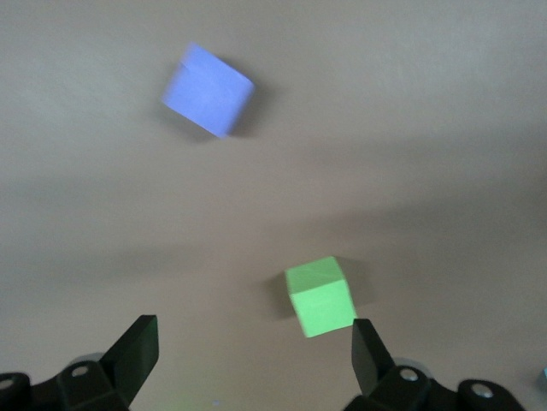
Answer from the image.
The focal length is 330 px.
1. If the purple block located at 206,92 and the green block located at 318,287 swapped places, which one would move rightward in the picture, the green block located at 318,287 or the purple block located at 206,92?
The purple block
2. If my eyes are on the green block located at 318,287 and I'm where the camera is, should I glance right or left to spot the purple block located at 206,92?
Left
